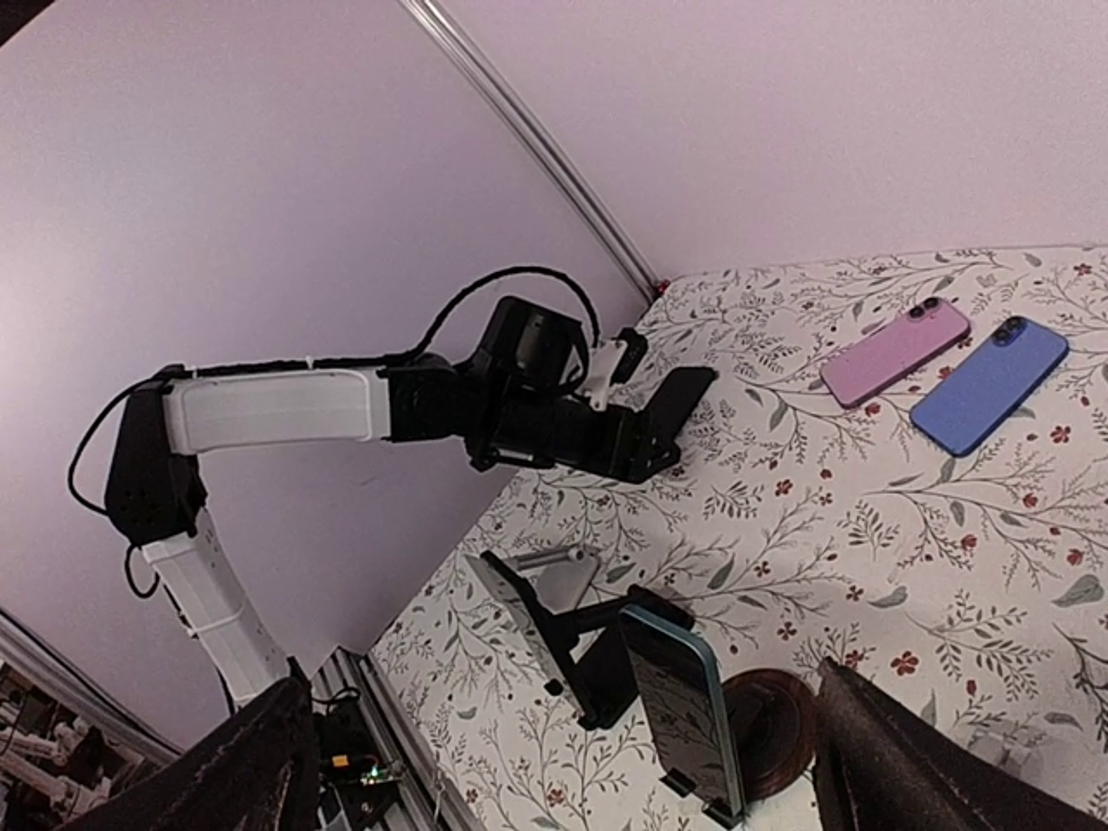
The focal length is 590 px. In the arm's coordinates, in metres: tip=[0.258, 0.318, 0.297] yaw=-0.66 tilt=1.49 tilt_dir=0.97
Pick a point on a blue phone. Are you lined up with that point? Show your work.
Blue phone: at (676, 665)
Going straight down, the gripper lands: below the picture
Error right in the picture ≈ -0.051 m
Error up in the picture ≈ 0.118 m
Picture right, in the arm's axes = (cos(yaw), sin(yaw)) = (cos(-0.66), sin(-0.66)) = (0.790, -0.613)
Picture up, in the arm's axes = (-sin(yaw), cos(yaw)) = (0.613, 0.790)
Move = error right × picture right + error up × picture up = -0.051 × (0.790, -0.613) + 0.118 × (0.613, 0.790) = (0.032, 0.124) m
Target = tip + move = (0.258, 0.318) + (0.032, 0.124) = (0.290, 0.442) m
Length of the move = √(0.032² + 0.124²) = 0.128 m
Lined up (within 0.02 m)? 0.128 ≥ 0.02, so no
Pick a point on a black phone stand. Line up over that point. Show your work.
Black phone stand: at (613, 682)
Going straight down, the gripper lands: below the picture
Error right in the picture ≈ -0.158 m
Error up in the picture ≈ 0.210 m
Picture right, in the arm's axes = (cos(yaw), sin(yaw)) = (cos(-0.66), sin(-0.66)) = (0.790, -0.613)
Picture up, in the arm's axes = (-sin(yaw), cos(yaw)) = (0.613, 0.790)
Move = error right × picture right + error up × picture up = -0.158 × (0.790, -0.613) + 0.210 × (0.613, 0.790) = (0.004, 0.263) m
Target = tip + move = (0.258, 0.318) + (0.004, 0.263) = (0.262, 0.581) m
Length of the move = √(0.004² + 0.263²) = 0.263 m
Lined up already (within 0.02 m)? 0.263 ≥ 0.02, so no
